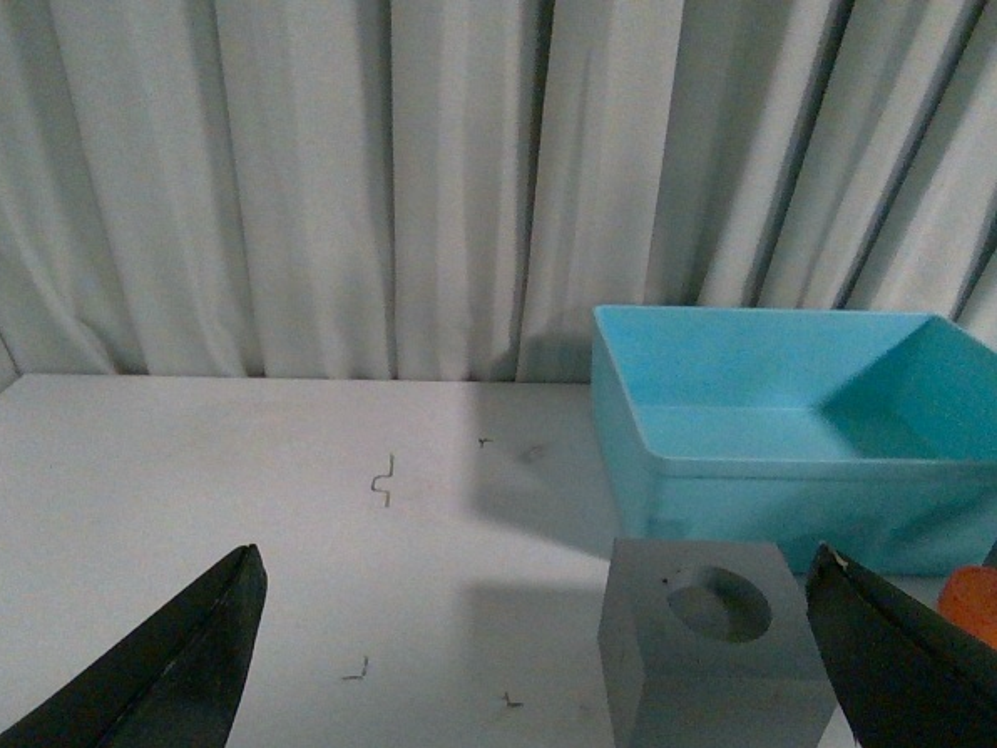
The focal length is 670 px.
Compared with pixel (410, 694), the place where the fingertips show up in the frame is higher.
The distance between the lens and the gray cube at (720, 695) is 0.29 meters.
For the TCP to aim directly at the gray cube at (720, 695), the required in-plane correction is 0.11 meters right and 0.19 meters down.
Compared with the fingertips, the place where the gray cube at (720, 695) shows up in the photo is lower.
